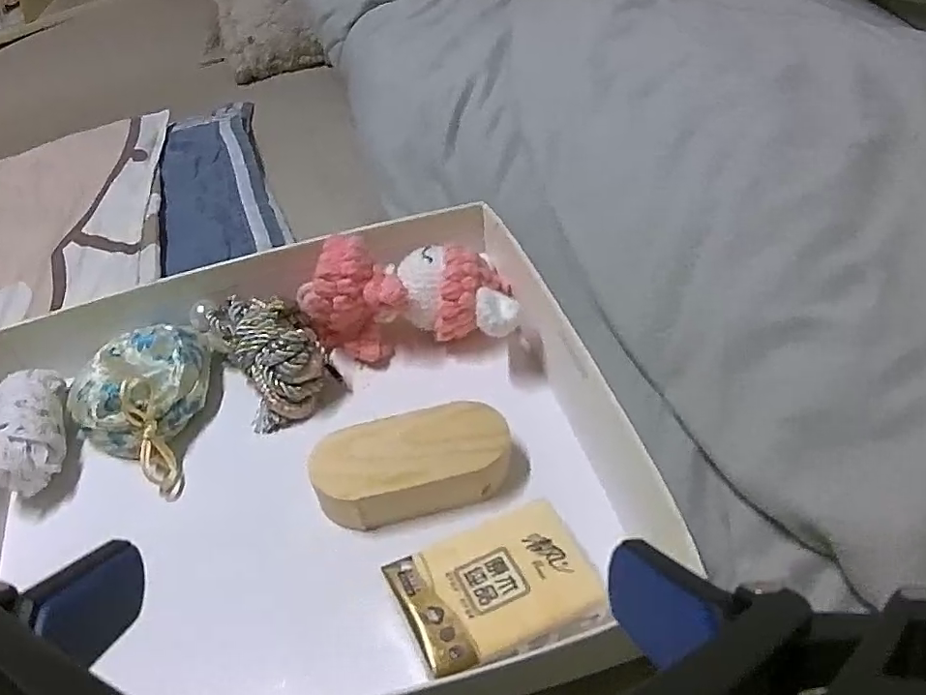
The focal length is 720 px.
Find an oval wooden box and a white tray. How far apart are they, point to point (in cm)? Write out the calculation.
Oval wooden box: pixel (411, 462), depth ≈ 31.4 cm
White tray: pixel (590, 365), depth ≈ 30.6 cm
Gap in the image plane ≈ 8.9 cm
Depth gap = 31.4 - 30.6 = 0.8 cm
Straight-line distance = √(gap in the image plane² + depth gap²) = √(8.9² + 0.8²) = 8.9 cm
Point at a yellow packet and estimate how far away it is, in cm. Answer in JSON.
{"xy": [498, 588], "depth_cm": 25.8}
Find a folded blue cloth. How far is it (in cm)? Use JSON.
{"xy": [213, 191], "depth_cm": 56.6}
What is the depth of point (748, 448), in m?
0.22
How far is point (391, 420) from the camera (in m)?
0.33
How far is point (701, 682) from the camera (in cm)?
6.5
